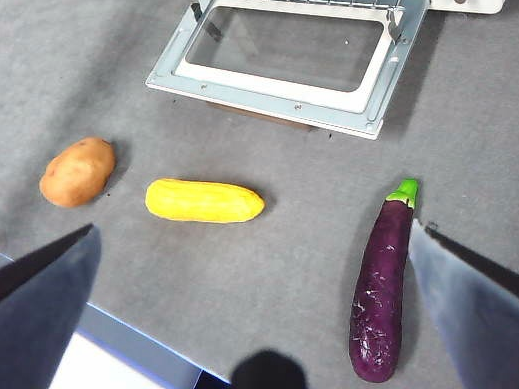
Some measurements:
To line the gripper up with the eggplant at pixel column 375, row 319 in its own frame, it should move 87 mm right and 178 mm down.
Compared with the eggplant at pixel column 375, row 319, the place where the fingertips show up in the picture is higher.
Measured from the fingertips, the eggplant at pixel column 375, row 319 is 263 mm away.
